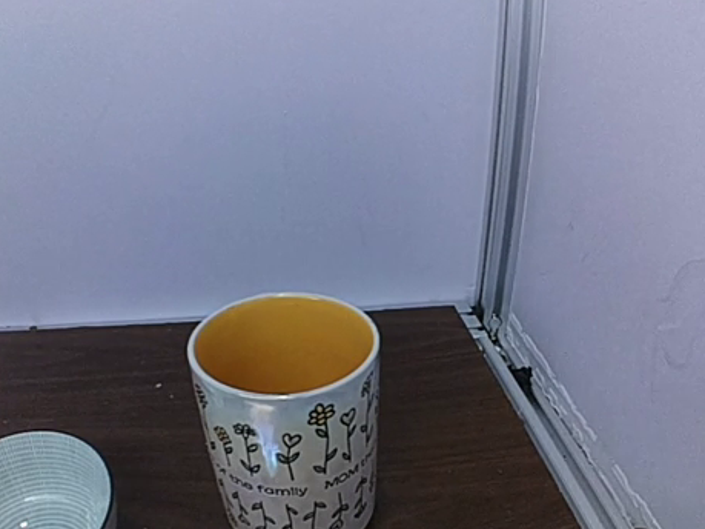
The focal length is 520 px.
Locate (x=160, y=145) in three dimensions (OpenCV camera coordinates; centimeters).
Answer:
(-17.5, -10.9, 44.5)

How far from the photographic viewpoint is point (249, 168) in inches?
18.33

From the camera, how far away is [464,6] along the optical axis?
43.0 cm

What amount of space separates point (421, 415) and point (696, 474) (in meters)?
0.193

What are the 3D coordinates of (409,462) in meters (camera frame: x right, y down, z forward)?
(0.036, 0.126, 0.317)

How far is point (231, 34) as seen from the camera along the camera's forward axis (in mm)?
417

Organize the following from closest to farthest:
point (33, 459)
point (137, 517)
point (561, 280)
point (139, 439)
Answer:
point (33, 459)
point (137, 517)
point (139, 439)
point (561, 280)

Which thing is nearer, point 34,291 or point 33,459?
point 33,459

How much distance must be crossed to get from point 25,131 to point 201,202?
192mm

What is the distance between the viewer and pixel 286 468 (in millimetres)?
211

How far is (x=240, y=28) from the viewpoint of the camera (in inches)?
16.37

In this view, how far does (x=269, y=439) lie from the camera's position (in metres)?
0.204

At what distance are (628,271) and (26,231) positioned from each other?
1.754 ft

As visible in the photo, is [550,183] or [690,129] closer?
[690,129]

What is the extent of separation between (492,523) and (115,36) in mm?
475

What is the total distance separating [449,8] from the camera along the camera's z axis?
1.408 feet

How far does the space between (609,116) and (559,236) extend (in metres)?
0.118

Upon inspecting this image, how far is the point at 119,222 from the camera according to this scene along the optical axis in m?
0.467

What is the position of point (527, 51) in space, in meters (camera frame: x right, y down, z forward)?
(0.155, -0.194, 0.428)

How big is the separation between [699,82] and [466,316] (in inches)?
12.78

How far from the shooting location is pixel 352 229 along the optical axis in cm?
50.2

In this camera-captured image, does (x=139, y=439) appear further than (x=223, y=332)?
Yes

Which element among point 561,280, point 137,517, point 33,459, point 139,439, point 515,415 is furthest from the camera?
point 561,280
